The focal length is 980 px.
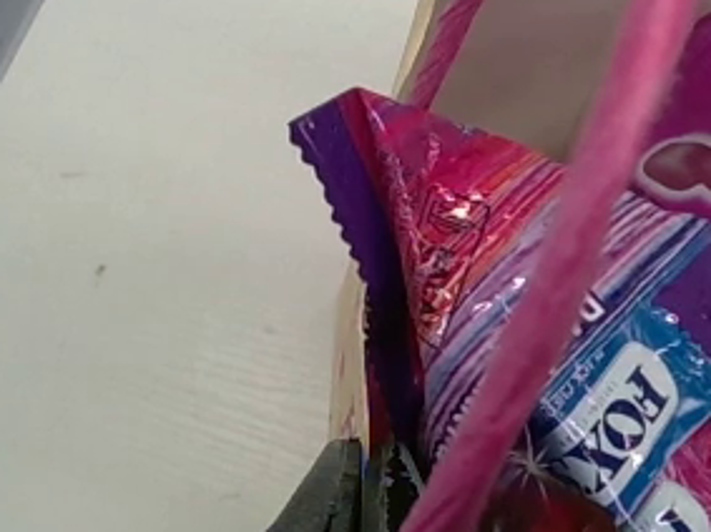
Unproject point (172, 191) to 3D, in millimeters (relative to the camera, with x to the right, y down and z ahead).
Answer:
(-81, -33, 444)

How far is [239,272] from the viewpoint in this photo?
1.414 ft

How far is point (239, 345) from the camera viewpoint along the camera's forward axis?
420mm

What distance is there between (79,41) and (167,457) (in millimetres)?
203

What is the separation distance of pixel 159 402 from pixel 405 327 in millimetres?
299

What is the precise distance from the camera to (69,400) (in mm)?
413

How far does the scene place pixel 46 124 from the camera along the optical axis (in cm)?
45.7

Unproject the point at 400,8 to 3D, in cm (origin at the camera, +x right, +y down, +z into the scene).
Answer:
(2.3, -12.4, 47.7)

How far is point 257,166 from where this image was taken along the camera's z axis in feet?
1.47

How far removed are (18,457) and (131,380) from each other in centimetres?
5.4

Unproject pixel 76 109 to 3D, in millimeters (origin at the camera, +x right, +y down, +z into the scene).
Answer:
(-127, -72, 459)

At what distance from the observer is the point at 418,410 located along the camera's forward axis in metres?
0.13

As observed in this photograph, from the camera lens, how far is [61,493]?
399 millimetres

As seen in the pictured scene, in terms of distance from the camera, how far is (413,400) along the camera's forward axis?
128 millimetres

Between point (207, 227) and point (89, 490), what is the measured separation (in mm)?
122

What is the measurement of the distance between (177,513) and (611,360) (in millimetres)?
303

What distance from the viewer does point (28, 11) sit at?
0.48m

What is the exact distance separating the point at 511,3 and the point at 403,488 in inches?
5.68
